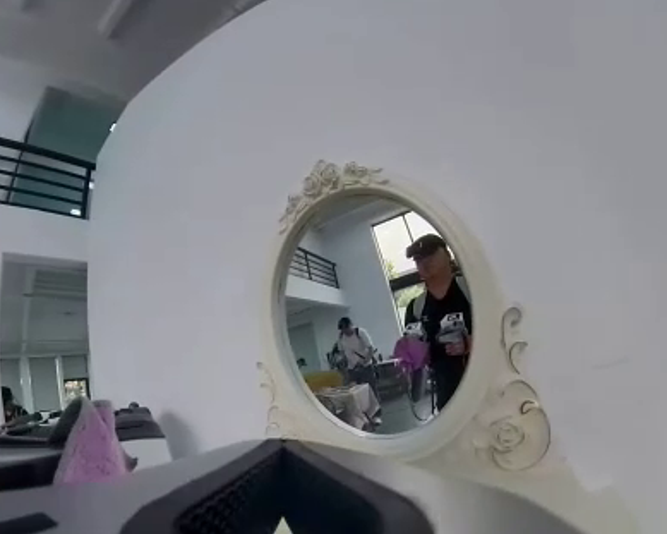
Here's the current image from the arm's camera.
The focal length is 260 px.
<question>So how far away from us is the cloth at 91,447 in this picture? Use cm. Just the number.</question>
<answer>8.3</answer>
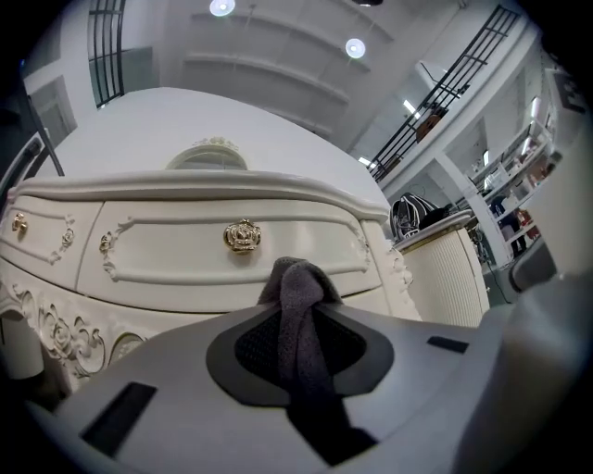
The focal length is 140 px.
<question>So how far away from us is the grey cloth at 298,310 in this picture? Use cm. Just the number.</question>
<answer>6.9</answer>
